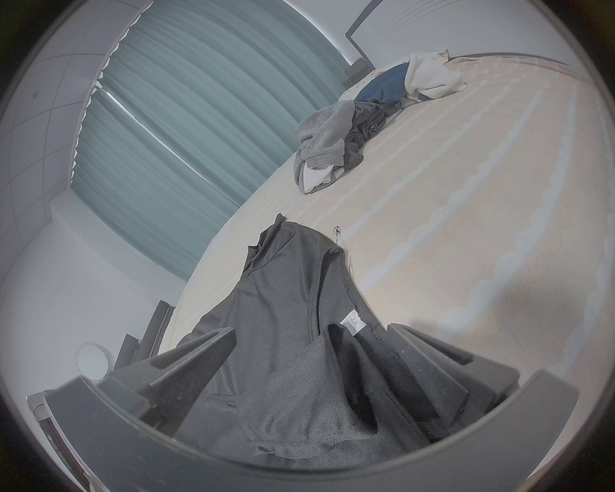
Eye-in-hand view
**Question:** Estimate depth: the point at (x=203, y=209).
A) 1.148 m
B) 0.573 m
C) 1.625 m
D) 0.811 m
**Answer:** C) 1.625 m

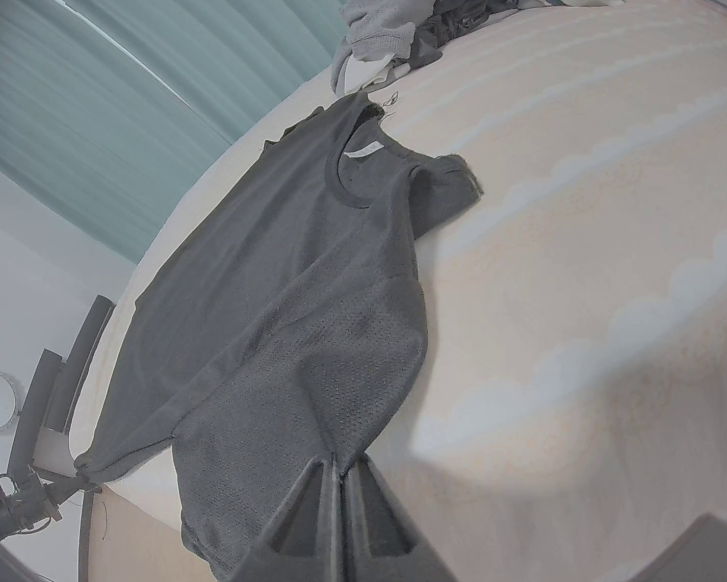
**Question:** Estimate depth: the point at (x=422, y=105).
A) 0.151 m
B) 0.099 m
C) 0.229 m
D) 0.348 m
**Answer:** C) 0.229 m

